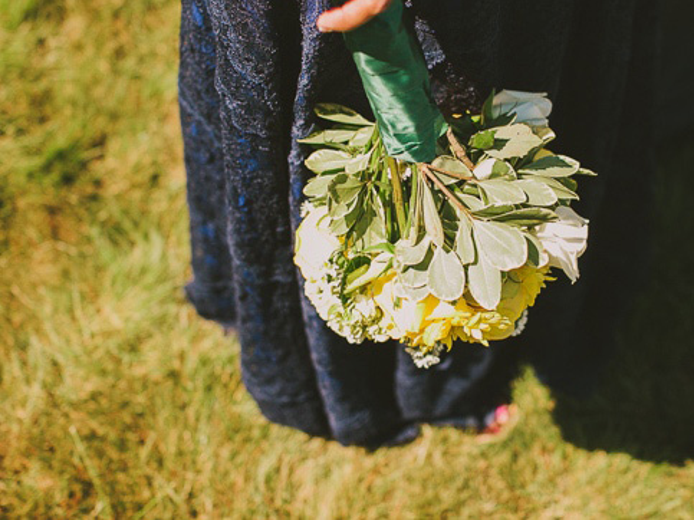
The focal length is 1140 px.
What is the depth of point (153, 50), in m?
1.406
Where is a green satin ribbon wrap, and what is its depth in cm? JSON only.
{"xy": [395, 82], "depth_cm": 66.2}
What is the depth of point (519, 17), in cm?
80.1
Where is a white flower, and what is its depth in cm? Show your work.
Position in the image: (565, 240)
Edge pixels: (562, 206), (569, 279)
Apparent span = √((569 − 562)² + (279 − 206)²) = 73 px
Real span ≈ 4.6 cm
Distance = focal length × real span ÷ apparent span = 1140 × 4.6 ÷ 73 = 71.8 cm
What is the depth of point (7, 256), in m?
1.211
